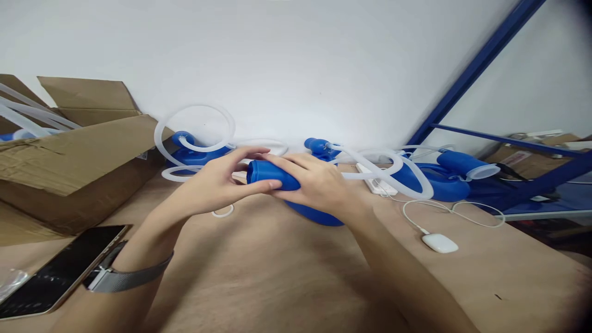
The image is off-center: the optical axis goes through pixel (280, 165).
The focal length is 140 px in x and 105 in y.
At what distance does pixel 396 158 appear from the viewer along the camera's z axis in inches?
13.05

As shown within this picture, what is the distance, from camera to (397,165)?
0.31 metres

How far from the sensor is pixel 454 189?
0.46 meters

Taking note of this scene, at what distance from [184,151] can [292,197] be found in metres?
0.50

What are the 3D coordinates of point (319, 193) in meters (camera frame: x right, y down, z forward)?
(0.051, 0.049, 0.186)

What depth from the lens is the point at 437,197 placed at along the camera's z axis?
487 millimetres

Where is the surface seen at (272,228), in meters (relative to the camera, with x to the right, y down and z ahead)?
(-0.019, 0.205, 0.351)

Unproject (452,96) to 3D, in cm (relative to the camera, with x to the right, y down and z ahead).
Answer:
(63.2, -33.5, 52.5)

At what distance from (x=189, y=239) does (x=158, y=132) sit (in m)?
0.38

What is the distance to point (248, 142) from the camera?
594 millimetres

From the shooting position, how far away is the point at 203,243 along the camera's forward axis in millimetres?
311

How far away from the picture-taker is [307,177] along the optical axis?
7.13 inches

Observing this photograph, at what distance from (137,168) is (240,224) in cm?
41.4

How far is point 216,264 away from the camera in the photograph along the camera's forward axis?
27.8cm

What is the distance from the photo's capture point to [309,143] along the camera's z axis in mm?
519
